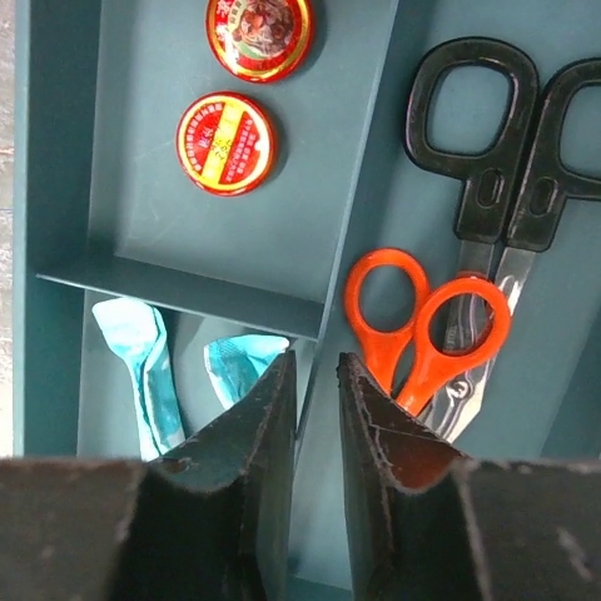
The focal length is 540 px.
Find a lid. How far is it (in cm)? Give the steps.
Location: (261, 30)
Edges: (209, 41), (311, 41)
Size in the image = 311 - 209 = 102 px
Physical size ≈ 2.4 cm
Depth = focal length * physical size / size in the image = 540 * 2.4 / 102 = 12.7 cm
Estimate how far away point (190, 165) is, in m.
0.139
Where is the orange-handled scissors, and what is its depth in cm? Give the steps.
Location: (437, 366)
Edges: (373, 250), (465, 370)
Size in the image = sqrt((465 - 373)^2 + (370 - 250)^2) = 151 px
Physical size ≈ 4.2 cm
Depth = focal length * physical size / size in the image = 540 * 4.2 / 151 = 15.0 cm
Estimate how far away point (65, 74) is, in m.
0.129
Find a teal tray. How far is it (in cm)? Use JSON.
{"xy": [234, 262], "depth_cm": 15.5}
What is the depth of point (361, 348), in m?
0.159
